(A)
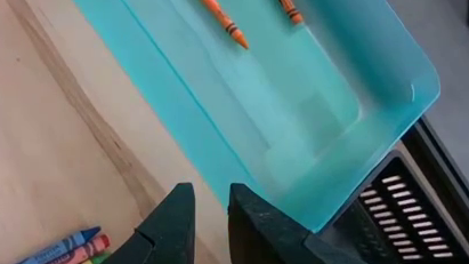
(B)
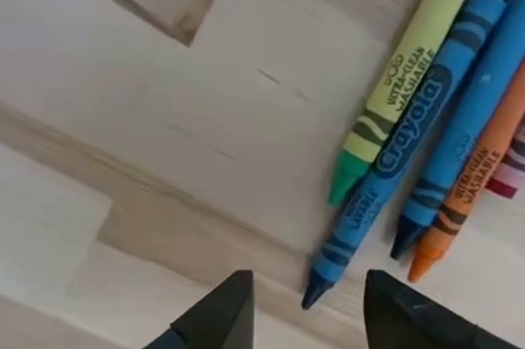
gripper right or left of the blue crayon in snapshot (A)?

Right

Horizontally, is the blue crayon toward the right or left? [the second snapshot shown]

Right

